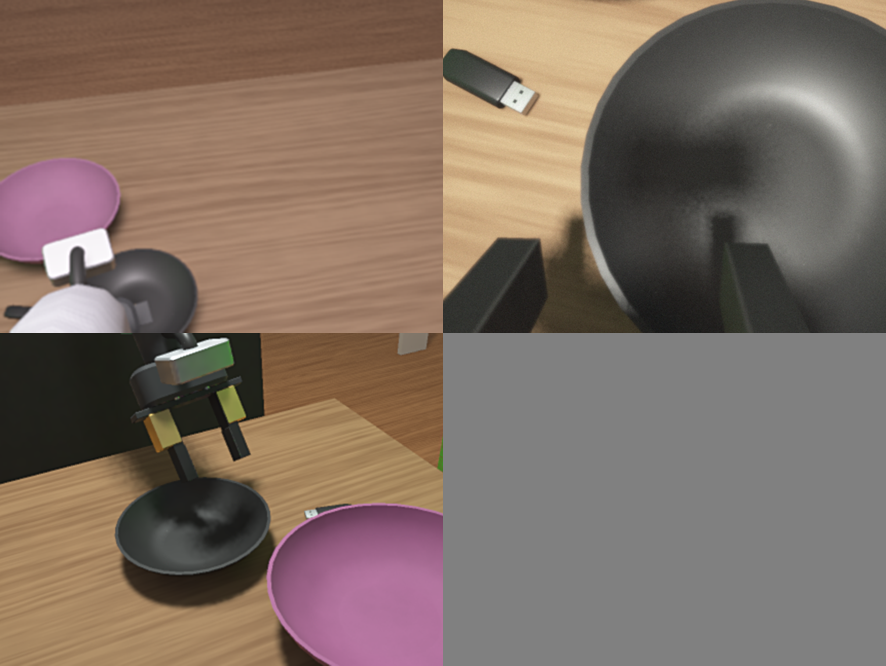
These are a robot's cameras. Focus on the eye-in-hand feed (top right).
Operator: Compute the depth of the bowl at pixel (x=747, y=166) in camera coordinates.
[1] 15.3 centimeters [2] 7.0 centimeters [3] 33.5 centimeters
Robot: [1]
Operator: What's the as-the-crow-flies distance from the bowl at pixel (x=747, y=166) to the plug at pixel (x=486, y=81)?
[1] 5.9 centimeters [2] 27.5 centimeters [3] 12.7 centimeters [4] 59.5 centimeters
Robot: [3]
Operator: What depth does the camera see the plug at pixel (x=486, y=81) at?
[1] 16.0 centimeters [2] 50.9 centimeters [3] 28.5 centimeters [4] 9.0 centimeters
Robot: [1]
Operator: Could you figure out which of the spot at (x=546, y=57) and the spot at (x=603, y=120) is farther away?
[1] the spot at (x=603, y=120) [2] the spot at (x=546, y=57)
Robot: [2]
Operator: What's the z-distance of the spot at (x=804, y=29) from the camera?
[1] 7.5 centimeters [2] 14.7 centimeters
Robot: [2]
